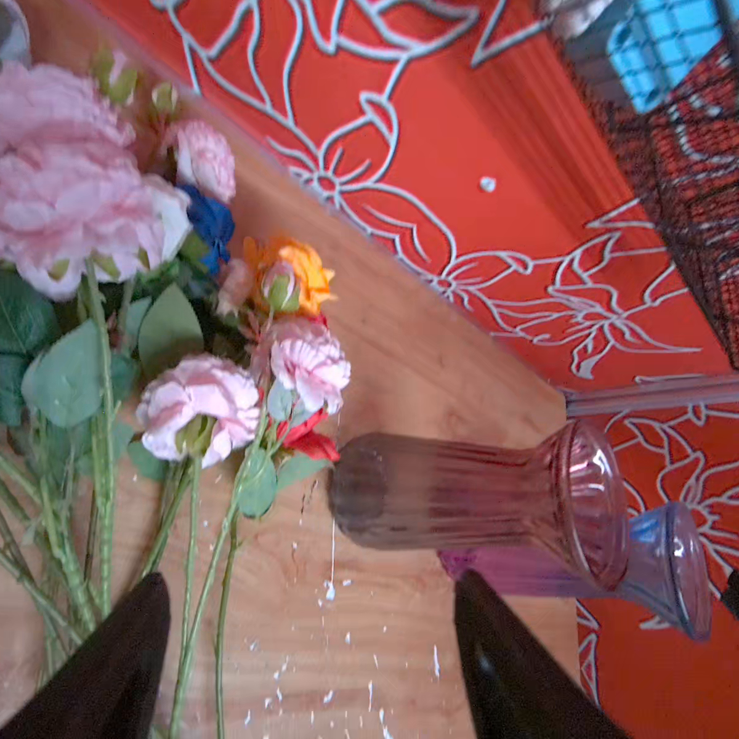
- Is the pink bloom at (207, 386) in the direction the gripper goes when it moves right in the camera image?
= no
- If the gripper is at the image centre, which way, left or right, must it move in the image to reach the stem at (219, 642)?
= left
